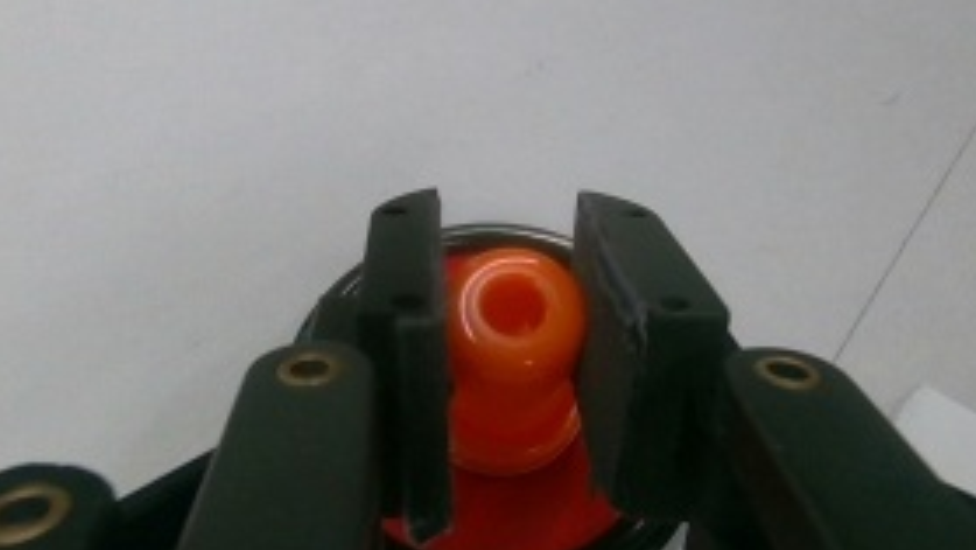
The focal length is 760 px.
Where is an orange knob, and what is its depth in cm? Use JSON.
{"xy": [512, 289], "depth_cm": 10.0}
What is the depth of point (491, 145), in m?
0.164
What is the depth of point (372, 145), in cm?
16.4
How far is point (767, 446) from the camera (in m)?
0.063
